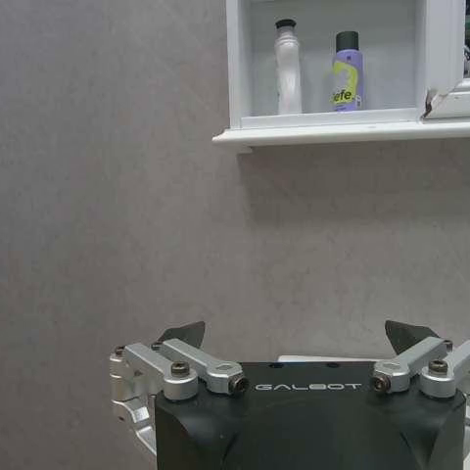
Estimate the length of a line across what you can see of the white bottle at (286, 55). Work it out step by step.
Real size ~ 13.6 cm
Edges: (285, 19), (290, 112)
Size in pixels = sqrt((290 - 285)**2 + (112 - 19)**2) = 93 px
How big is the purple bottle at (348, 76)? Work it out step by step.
Real size ~ 10.8 cm
Edges: (348, 31), (348, 110)
Size in pixels = 110 - 31 = 79 px
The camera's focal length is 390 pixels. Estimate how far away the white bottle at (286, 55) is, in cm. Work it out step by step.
Distance = focal length * real size / size in pixels = 390 * 13.6 / 93 = 57.0 cm
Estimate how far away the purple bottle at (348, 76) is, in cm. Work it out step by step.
Distance = focal length * real size / size in pixels = 390 * 10.8 / 79 = 53.3 cm
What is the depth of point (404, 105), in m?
0.631
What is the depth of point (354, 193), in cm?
62.9
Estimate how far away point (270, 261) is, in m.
0.674
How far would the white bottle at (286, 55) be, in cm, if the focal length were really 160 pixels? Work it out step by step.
Distance = focal length * real size / size in pixels = 160 * 13.6 / 93 = 23.4 cm
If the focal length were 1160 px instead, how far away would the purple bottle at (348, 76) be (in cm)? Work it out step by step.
Distance = focal length * real size / size in pixels = 1160 * 10.8 / 79 = 158.6 cm
